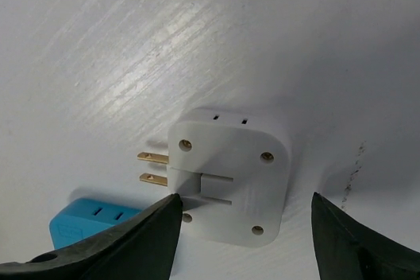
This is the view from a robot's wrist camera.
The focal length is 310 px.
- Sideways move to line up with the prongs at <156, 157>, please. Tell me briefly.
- Close to 44 millimeters left.
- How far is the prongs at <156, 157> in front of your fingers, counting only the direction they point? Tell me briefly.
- Approx. 20 millimeters.
